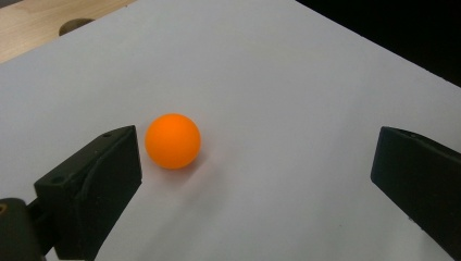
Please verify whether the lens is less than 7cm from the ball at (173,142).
no
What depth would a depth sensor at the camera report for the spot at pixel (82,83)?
Looks like 20.8cm.
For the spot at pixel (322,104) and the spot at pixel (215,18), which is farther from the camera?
The spot at pixel (215,18) is further.
